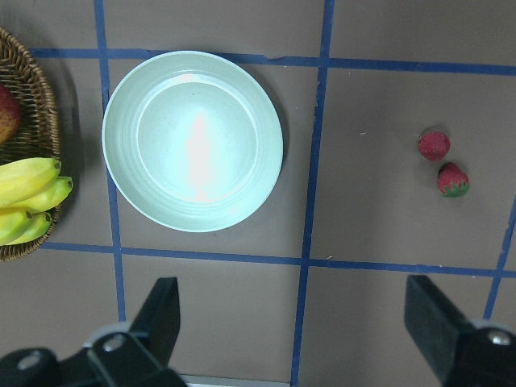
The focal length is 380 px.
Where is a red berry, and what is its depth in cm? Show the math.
Position in the image: (434, 143)
Opposite edges: (434, 131), (434, 160)
Span in the image = 160 - 131 = 29 px
Physical span ~ 3.0 cm
Distance = focal length * physical span / span in the image = 380 * 3.0 / 29 = 39.3 cm
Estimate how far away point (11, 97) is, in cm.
40.0
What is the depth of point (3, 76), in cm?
41.5
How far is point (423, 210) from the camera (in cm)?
44.8
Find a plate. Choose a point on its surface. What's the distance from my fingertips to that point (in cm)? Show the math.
Where the fingertips would meet: at (291, 283), depth ~ 15.9 cm
Plate: at (192, 141), depth ~ 43.0 cm
Forward = object depth - fingertip depth = 43.0 - 15.9 = 27.1 cm
Right of the fingertips ~ -9.4 cm
Down from the fingertips ~ -9.7 cm
Distance = sqrt(forward**2 + right**2 + down**2) = sqrt(27.1**2 + (-9.4)**2 + (-9.7)**2) = 30.3 cm
